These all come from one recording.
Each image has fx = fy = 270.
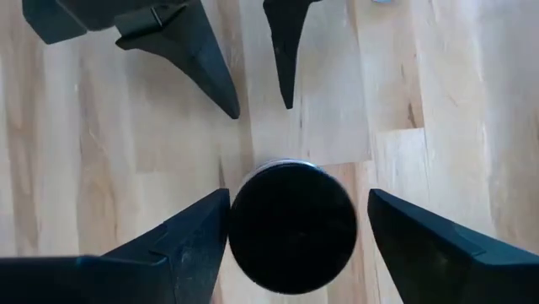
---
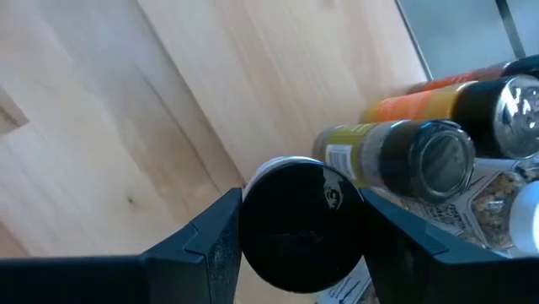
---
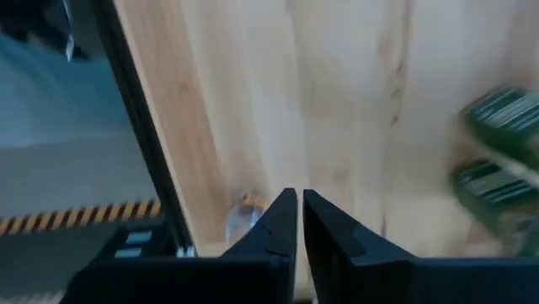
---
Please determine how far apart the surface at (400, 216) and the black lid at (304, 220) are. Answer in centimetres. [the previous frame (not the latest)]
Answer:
about 2.9 cm
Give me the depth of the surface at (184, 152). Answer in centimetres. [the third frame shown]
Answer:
about 26.8 cm
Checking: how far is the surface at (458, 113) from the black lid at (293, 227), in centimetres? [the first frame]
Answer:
about 17.5 cm
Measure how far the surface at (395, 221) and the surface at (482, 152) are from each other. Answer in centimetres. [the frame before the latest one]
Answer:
about 11.1 cm
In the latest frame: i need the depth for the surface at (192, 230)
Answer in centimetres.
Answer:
about 30.6 cm
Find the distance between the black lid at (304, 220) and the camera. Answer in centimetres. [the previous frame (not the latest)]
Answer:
about 8.9 cm
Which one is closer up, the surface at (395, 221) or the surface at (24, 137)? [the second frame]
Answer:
the surface at (395, 221)
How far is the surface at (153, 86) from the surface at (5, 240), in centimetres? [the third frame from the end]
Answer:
about 15.3 cm
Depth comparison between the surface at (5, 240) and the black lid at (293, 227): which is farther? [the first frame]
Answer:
the surface at (5, 240)
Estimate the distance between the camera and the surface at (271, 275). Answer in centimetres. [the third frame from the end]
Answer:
about 10.9 cm
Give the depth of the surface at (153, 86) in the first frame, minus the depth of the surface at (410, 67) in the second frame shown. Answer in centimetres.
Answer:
-4.8 cm
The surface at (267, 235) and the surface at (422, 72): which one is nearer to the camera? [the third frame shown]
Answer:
the surface at (267, 235)
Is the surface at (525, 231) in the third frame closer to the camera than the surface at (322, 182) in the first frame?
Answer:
no
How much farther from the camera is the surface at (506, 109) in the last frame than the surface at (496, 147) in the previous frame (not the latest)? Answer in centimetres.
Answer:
7.0 cm
